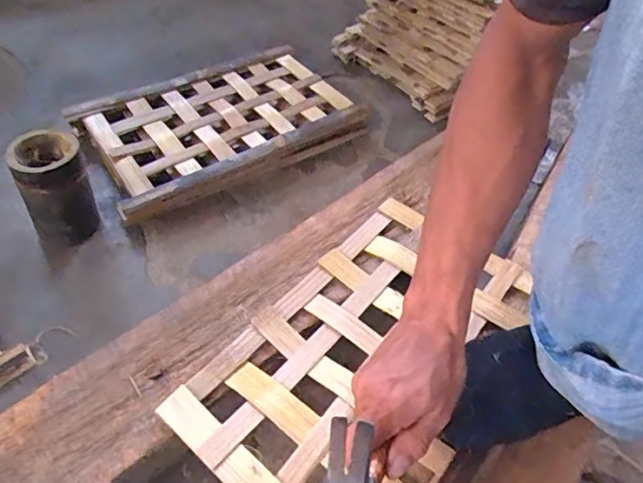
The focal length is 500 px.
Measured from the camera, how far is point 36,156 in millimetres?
541

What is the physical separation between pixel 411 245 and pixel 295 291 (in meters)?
0.144

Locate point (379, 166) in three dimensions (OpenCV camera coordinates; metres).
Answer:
(0.082, -0.107, 0.714)

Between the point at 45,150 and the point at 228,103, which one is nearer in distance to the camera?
the point at 45,150

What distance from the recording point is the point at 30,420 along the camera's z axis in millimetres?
403

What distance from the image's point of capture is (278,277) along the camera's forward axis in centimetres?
52.7

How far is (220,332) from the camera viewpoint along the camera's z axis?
0.477 meters

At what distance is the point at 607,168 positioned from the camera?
0.190m

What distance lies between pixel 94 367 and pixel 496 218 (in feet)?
1.193

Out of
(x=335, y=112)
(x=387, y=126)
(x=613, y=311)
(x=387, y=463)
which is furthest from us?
(x=387, y=126)

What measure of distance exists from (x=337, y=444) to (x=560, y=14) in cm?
30.0

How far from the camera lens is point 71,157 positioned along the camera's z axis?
21.10 inches

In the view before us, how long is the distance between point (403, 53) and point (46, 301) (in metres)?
0.634

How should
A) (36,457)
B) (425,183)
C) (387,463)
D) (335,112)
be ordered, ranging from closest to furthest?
(387,463), (36,457), (425,183), (335,112)

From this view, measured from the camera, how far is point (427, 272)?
38.6 cm

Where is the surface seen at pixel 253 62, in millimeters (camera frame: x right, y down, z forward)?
(-113, -295, 811)

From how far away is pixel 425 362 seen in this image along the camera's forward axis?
0.349 meters

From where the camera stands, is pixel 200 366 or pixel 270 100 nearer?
pixel 200 366

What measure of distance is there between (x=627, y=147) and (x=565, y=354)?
0.201m

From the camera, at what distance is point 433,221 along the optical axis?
1.287 feet

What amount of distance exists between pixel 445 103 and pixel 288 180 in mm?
294

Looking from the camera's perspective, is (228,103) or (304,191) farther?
(228,103)

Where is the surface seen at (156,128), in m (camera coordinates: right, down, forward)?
(-0.243, -0.166, 0.718)
